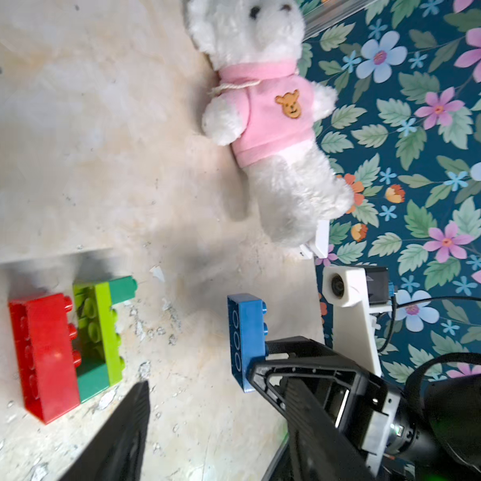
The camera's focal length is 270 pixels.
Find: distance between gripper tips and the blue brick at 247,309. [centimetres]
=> About 9.3 cm.
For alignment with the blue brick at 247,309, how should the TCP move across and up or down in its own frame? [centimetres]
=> 1.8 cm right and 3.5 cm down.
